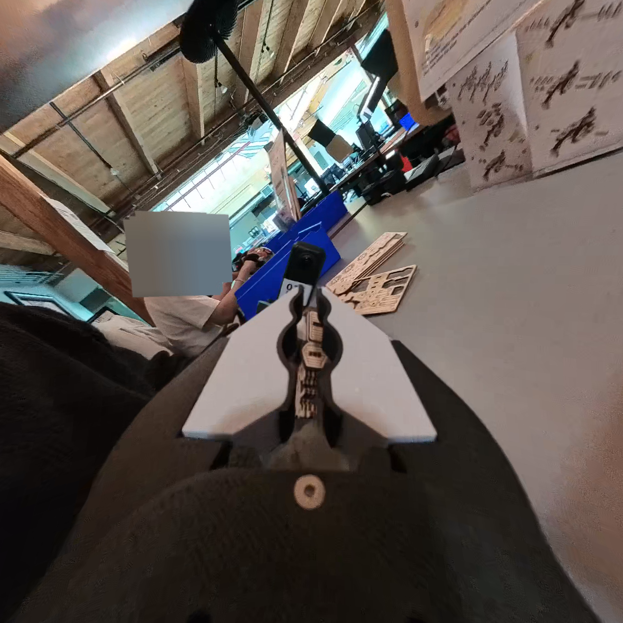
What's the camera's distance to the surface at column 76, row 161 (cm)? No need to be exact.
I'd estimate 380 cm.
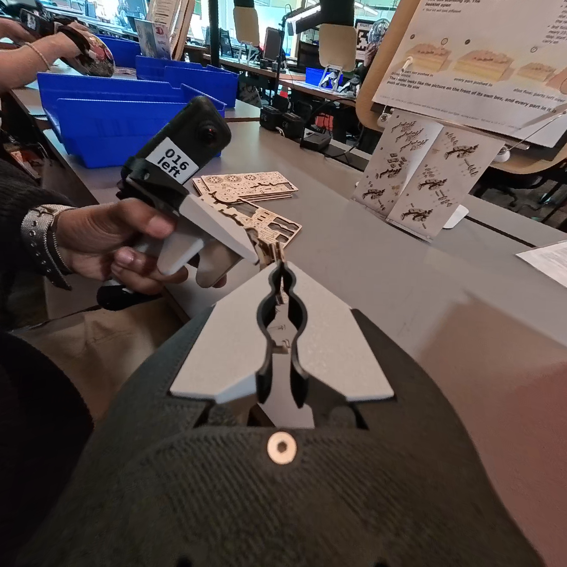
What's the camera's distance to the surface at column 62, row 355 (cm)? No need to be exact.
I'd estimate 27 cm.
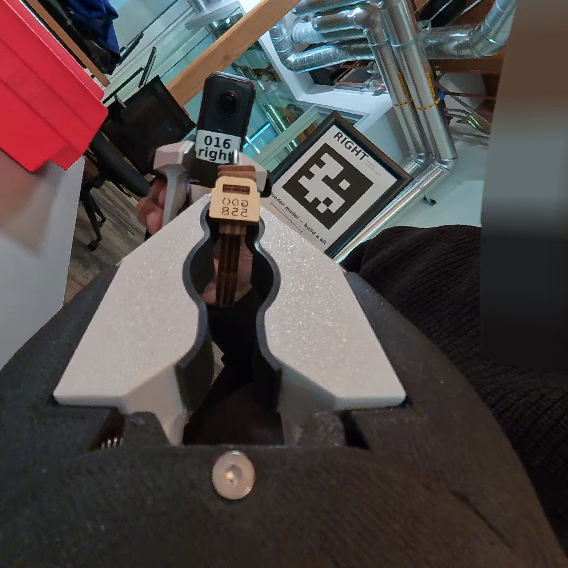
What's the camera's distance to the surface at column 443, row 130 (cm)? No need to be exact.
I'd estimate 282 cm.
